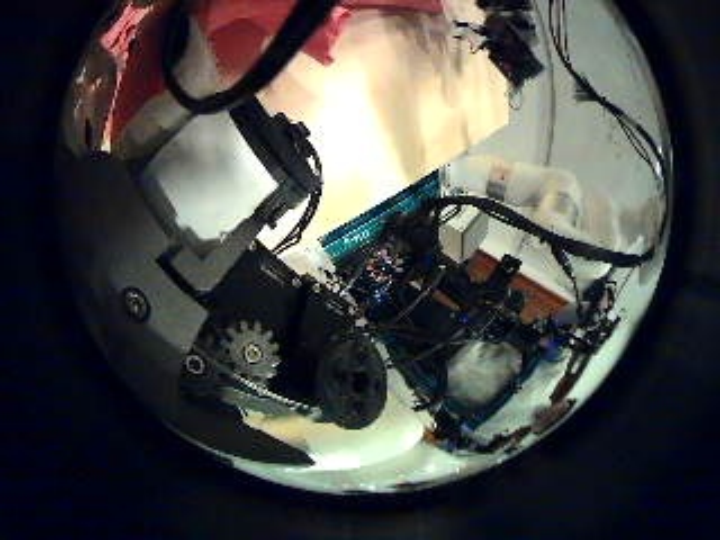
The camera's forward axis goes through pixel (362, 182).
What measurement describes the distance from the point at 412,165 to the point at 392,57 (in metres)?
0.18

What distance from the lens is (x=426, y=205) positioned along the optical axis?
42.1 cm

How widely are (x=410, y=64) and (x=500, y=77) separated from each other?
439mm

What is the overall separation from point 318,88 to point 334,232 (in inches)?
9.45

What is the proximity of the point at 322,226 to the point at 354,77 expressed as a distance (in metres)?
0.21

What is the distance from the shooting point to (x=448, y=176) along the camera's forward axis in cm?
39.5

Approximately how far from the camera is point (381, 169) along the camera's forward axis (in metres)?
0.26

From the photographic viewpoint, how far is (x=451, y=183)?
40.2 cm

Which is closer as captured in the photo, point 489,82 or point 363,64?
point 363,64

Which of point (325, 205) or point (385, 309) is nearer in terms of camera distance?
point (325, 205)

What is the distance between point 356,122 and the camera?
217 millimetres

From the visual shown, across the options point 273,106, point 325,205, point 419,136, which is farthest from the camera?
point 419,136

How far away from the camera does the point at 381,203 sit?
0.34 m

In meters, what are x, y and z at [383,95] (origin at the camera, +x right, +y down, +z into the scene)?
(0.030, -0.122, 0.224)

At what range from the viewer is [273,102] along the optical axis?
0.528ft

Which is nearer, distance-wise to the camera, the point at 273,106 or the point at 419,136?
the point at 273,106

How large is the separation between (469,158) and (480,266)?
134.0 centimetres

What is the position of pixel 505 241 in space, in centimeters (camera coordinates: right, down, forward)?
(122.2, 51.2, 113.4)

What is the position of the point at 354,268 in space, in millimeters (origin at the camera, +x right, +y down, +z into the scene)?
(-19, 204, 375)

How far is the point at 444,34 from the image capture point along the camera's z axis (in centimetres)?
24.2

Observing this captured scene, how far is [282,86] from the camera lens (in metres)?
0.16

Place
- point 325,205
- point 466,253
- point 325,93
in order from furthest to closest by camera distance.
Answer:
1. point 466,253
2. point 325,205
3. point 325,93

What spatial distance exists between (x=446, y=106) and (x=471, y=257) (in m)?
1.48
